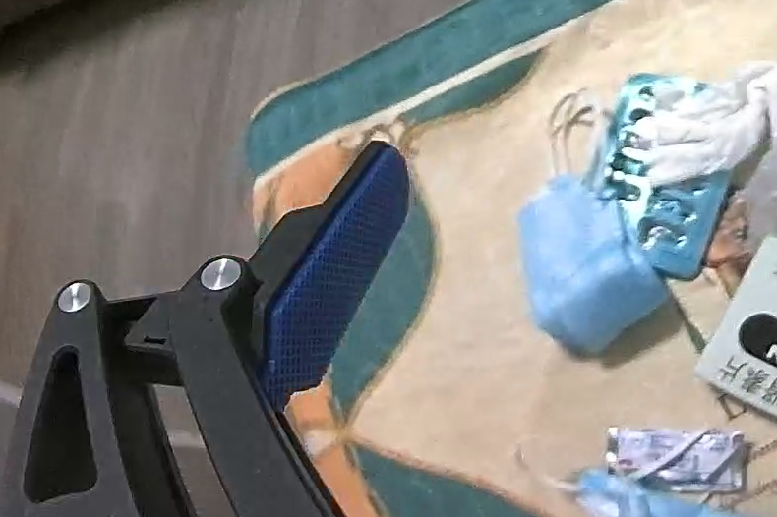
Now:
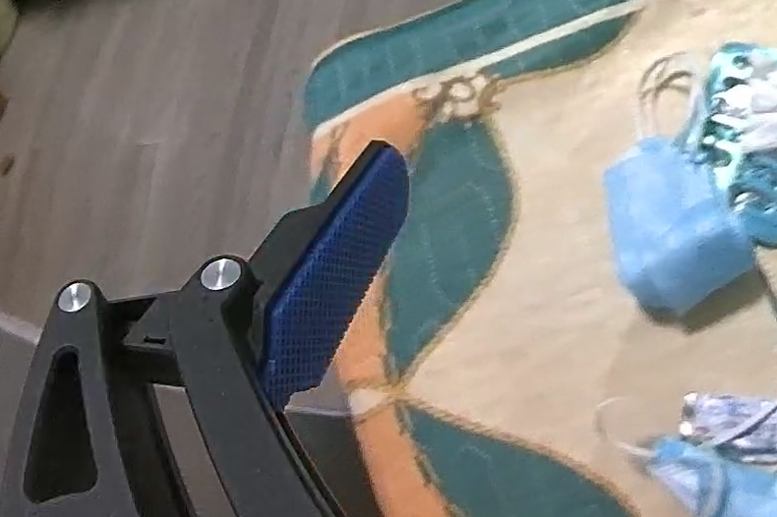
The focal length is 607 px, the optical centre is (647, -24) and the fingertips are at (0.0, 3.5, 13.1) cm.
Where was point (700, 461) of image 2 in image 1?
[621, 494]
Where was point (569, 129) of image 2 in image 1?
[484, 170]
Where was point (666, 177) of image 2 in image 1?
[574, 216]
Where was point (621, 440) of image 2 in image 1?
[547, 475]
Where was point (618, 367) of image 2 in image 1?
[543, 402]
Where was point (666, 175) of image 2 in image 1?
[574, 214]
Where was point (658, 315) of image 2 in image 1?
[575, 351]
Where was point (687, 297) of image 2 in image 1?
[598, 335]
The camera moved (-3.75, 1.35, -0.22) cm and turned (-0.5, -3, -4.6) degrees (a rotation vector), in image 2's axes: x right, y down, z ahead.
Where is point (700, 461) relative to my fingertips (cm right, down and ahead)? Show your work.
Same point in image 1: (621, 494)
Lens distortion: too large to triangulate
Depth by eye ≈ 18.0 cm
Right of the camera ≈ 2.0 cm
Down from the camera ≈ 19.0 cm
From the fingertips = (right, down, depth) - fingertips = (2.0, 19.0, 18.0) - (0.0, 3.5, 13.1) = (2.0, 15.5, 4.9) cm
Between the fingers? no
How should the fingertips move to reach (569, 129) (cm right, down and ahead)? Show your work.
Same point in image 1: (484, 170)
Lens distortion: too large to triangulate
Depth by eye ≈ 30.8 cm
Right of the camera ≈ -4.1 cm
Down from the camera ≈ 8.0 cm
From the fingertips = (right, down, depth) - fingertips = (-4.1, 8.0, 30.8) - (0.0, 3.5, 13.1) = (-4.1, 4.5, 17.7) cm
Between the fingers? no
